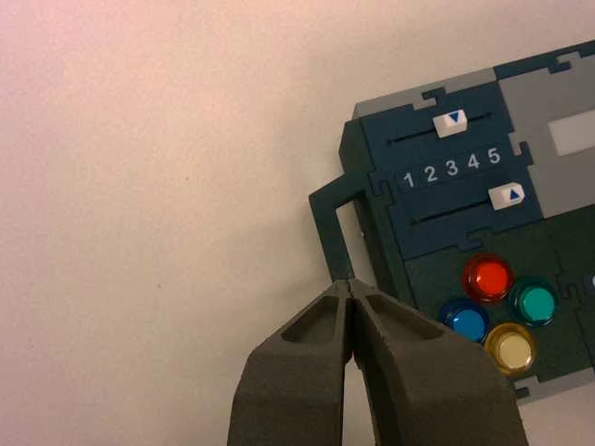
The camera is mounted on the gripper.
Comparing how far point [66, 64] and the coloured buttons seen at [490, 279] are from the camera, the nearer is the coloured buttons seen at [490, 279].
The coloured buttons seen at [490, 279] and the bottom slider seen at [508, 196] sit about 5.3 cm from each other.
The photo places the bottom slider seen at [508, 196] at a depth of 24.3 cm.
